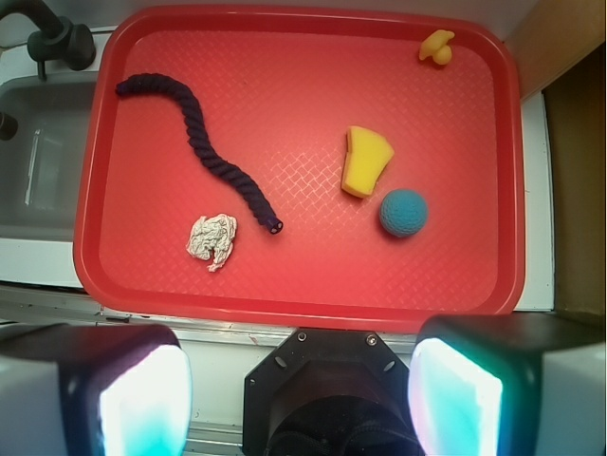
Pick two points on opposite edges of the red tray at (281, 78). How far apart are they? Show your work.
Real size ~ 42.8 cm
Edges: (86, 154), (522, 180)
Size in pixels = sqrt((522 - 86)**2 + (180 - 154)**2) = 437 px
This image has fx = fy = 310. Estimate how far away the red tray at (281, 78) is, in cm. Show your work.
Depth = focal length * real size / size in pixels = 310 * 42.8 / 437 = 30.4 cm
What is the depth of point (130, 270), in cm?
30.3
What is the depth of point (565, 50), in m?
0.24
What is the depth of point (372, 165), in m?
0.28
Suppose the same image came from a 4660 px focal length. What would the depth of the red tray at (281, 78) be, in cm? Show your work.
Depth = focal length * real size / size in pixels = 4660 * 42.8 / 437 = 456.4 cm
